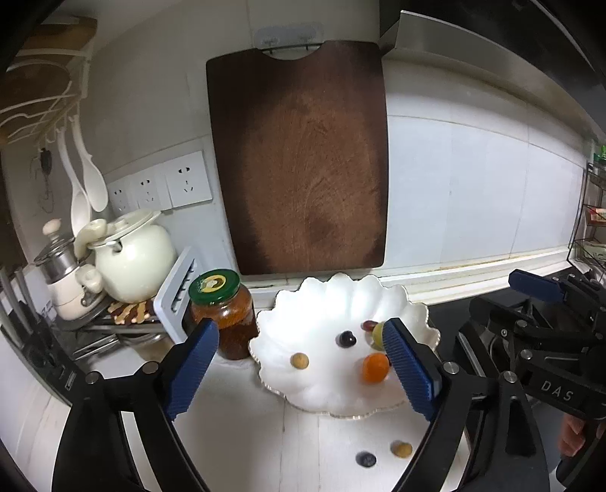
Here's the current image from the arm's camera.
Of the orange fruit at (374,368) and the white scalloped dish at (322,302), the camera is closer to the orange fruit.
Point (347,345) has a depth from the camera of 0.361 m.
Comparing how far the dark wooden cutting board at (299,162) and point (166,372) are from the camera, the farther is the dark wooden cutting board at (299,162).
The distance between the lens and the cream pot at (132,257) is 0.287 m.
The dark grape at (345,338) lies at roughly 0.362 m from the camera.
